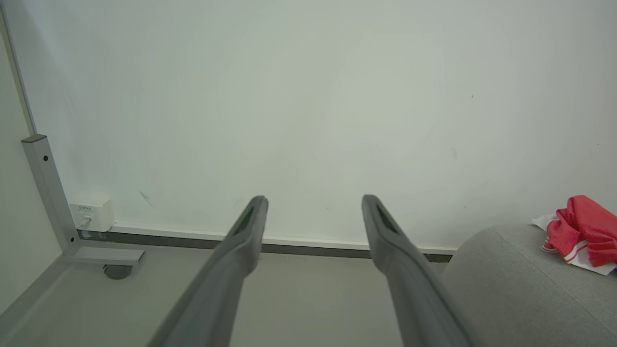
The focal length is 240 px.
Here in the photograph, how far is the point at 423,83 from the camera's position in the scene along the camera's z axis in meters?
0.614

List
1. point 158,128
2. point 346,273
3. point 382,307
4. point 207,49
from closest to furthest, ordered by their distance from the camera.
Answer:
point 207,49, point 158,128, point 382,307, point 346,273

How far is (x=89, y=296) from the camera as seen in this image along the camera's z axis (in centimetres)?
57.2

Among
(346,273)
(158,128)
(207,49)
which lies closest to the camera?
(207,49)

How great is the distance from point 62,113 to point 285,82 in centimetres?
57.4

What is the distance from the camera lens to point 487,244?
1.823 feet

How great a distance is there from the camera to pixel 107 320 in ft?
1.752

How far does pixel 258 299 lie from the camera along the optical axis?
0.661 meters

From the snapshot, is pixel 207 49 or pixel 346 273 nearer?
pixel 207 49

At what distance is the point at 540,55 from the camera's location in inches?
23.59

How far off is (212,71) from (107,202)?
0.495m

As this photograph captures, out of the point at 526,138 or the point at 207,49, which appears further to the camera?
the point at 526,138

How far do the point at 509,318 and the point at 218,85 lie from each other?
82.4 centimetres

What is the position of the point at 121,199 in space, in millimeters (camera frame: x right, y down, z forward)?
(-559, 47, 688)

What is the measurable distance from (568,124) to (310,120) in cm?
81.7

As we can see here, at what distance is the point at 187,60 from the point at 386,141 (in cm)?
55.4

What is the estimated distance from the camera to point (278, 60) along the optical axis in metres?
0.563

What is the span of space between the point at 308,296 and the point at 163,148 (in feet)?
1.929

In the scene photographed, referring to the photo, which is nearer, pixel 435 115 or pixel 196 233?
pixel 435 115

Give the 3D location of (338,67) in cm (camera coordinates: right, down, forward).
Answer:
(7.5, -28.9, 58.1)

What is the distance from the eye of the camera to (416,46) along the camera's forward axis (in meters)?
0.573

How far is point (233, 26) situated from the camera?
524 mm

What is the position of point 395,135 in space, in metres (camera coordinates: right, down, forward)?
(0.249, -0.139, 0.672)
